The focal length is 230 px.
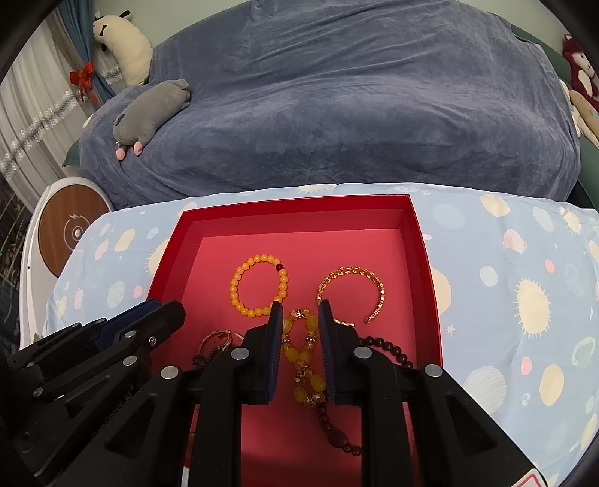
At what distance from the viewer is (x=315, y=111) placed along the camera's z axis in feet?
1.887

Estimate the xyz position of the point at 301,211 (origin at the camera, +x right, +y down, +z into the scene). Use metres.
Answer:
(0.001, -0.040, 0.226)

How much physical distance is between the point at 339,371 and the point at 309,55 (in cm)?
104.6

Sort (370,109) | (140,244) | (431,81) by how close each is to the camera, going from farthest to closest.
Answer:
(431,81), (370,109), (140,244)

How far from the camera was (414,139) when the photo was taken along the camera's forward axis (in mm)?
546

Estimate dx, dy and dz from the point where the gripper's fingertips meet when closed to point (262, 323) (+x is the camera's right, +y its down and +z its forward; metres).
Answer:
(-0.036, 0.028, 0.073)

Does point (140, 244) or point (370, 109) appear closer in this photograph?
point (140, 244)

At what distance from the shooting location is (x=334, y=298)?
20.2 centimetres

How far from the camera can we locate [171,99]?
772 mm

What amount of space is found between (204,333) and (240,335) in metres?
0.041

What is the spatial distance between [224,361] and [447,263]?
216mm

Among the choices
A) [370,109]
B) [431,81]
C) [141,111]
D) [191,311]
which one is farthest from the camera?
[141,111]

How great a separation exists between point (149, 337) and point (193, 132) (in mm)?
793

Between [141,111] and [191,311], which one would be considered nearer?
[191,311]

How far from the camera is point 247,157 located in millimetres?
672

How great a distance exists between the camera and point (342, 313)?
0.193 m

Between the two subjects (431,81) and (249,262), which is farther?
(431,81)

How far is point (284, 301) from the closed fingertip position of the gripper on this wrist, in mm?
84

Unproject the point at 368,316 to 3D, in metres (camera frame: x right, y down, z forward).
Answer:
(0.057, 0.055, 0.187)

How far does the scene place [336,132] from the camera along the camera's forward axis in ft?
1.918

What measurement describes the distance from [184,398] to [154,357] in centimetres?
16.5

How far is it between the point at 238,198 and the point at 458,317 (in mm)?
303

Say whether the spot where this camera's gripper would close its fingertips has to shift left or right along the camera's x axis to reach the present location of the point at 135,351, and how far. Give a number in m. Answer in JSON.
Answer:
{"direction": "left", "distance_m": 0.076}

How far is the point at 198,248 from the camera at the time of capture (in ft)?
0.876

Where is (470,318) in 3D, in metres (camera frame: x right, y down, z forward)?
(0.153, 0.060, 0.163)

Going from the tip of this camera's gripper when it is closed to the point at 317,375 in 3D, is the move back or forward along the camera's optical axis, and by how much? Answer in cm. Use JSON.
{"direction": "forward", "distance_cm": 3.0}

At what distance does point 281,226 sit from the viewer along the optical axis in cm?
24.6
